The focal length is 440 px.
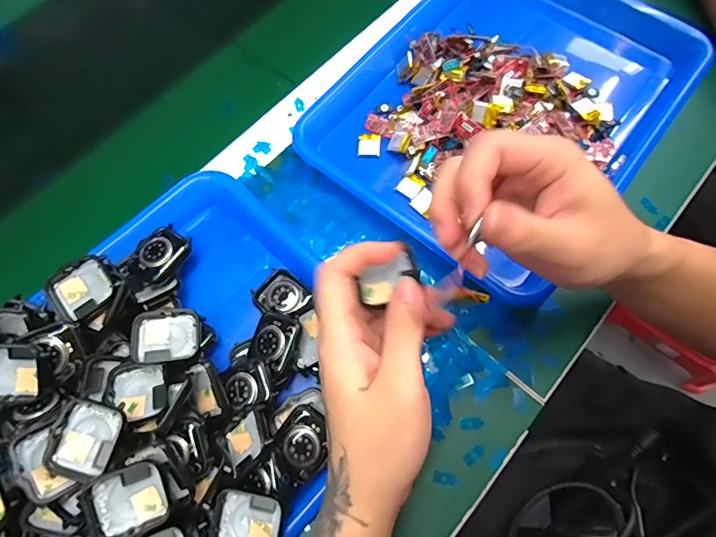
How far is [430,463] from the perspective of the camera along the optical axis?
0.30m

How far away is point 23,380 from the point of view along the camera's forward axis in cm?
27.8

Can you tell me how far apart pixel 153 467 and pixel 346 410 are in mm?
131

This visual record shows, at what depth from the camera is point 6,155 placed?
79.6 cm

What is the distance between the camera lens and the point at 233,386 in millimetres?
297

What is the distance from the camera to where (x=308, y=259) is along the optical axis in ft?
1.09

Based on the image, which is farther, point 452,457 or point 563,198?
point 452,457

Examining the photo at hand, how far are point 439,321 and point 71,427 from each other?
231 mm

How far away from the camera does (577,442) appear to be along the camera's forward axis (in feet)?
1.40

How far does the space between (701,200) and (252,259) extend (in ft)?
2.11

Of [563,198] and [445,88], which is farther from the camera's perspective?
[445,88]

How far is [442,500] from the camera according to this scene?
0.29m

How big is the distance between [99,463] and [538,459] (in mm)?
379

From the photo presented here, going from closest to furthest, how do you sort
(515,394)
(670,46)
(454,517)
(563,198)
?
(563,198), (454,517), (515,394), (670,46)

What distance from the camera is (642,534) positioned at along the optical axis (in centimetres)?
37.2

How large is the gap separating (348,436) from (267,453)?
9.0 centimetres

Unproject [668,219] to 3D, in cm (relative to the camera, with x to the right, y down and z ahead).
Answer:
(25.8, -4.0, 36.3)

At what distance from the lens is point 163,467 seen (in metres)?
0.26

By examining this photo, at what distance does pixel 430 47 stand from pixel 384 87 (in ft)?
0.19

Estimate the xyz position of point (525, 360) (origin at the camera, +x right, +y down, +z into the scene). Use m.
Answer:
(0.126, 0.070, 0.330)

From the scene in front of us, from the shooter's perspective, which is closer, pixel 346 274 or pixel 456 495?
pixel 346 274

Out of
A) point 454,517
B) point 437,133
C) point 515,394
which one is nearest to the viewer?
point 454,517

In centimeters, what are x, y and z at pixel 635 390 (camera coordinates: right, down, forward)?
(29.7, 13.1, 46.7)
